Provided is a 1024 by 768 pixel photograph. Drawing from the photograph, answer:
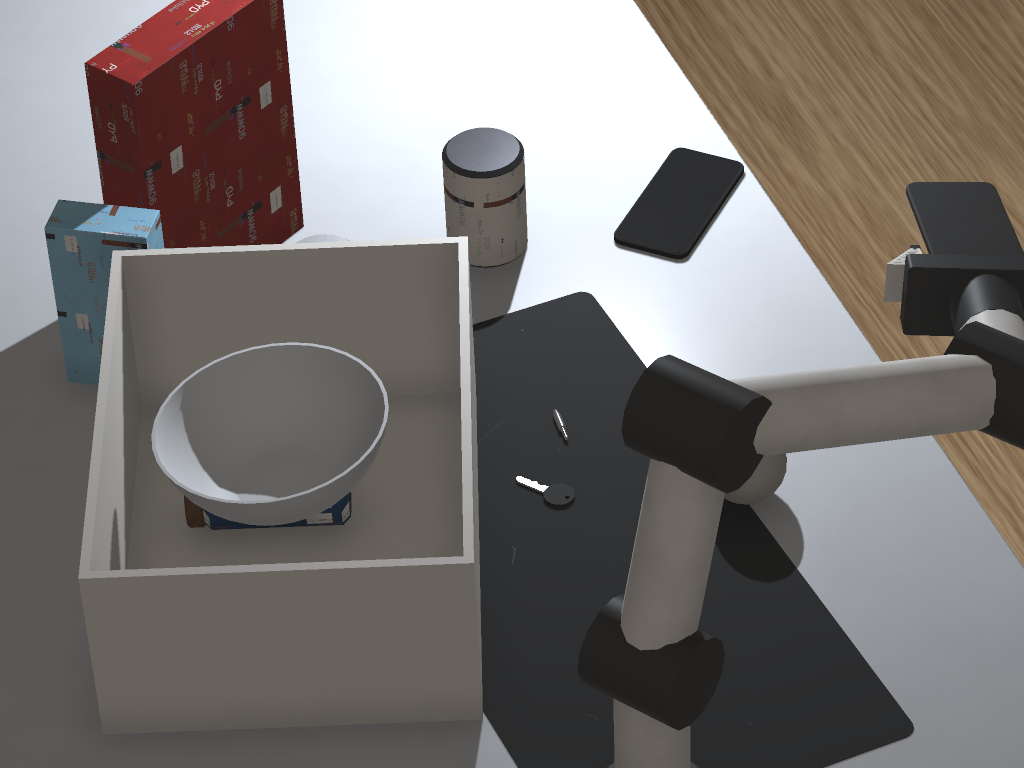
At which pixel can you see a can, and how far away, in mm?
[486, 195], 3154 mm

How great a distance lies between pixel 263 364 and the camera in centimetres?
292.8

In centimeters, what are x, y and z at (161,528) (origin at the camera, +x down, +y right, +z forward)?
(12.1, -29.4, 295.6)

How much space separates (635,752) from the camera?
2599 millimetres

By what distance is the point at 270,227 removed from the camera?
322.4 centimetres

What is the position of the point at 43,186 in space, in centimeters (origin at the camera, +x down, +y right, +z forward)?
(-18.7, -44.2, 332.9)

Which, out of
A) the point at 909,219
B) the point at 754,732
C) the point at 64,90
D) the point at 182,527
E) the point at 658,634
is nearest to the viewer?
the point at 658,634

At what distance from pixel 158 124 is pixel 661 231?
19.38 inches

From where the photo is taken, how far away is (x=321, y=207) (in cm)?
329.0

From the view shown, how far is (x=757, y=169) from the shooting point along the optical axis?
452.5 centimetres

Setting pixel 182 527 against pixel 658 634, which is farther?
pixel 182 527

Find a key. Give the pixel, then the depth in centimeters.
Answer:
[551, 492], 297.3 centimeters

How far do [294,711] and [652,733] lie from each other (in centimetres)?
33.2

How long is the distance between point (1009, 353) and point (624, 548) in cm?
47.9

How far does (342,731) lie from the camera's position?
2.776 m

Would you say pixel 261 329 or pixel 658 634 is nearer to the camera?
pixel 658 634

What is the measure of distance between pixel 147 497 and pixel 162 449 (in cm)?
13.6

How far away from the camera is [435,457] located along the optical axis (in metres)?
3.012

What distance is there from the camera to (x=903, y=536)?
292.3cm
